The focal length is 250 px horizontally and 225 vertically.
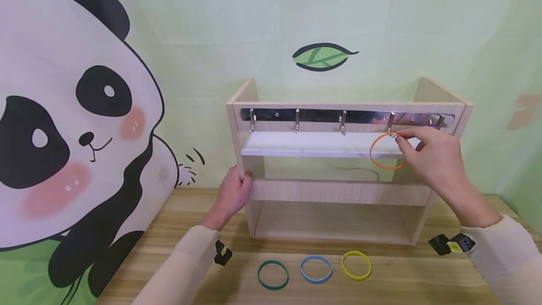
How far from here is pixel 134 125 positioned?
23.84 inches

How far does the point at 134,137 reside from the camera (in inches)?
24.08

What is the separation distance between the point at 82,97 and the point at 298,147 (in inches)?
15.86

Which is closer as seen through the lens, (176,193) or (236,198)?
(236,198)

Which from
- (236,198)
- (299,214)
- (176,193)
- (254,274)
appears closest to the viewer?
(236,198)

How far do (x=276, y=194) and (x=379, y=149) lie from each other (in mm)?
240

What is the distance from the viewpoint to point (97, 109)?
0.493 metres

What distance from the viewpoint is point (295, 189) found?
54.4 cm

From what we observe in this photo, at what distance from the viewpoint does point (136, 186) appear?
633 millimetres

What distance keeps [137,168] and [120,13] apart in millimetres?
381

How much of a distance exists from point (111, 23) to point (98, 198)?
1.248ft

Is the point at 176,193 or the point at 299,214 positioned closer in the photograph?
the point at 299,214

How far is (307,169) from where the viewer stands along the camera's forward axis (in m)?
0.774

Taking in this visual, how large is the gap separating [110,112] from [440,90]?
25.73 inches

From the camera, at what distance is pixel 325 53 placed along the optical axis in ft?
1.757

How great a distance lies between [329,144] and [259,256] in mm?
341

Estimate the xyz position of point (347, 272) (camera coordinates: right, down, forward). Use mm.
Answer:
(168, 290, 547)

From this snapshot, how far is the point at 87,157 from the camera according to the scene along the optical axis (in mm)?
482

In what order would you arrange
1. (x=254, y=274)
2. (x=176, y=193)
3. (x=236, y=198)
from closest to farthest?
(x=236, y=198) → (x=254, y=274) → (x=176, y=193)

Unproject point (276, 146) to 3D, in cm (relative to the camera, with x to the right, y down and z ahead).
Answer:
(1.1, -1.4, 48.9)

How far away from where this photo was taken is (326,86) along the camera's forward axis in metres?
0.579

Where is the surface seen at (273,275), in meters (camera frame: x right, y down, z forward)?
(0.007, 0.294, 0.552)

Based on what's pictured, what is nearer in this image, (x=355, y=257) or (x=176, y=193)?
(x=355, y=257)
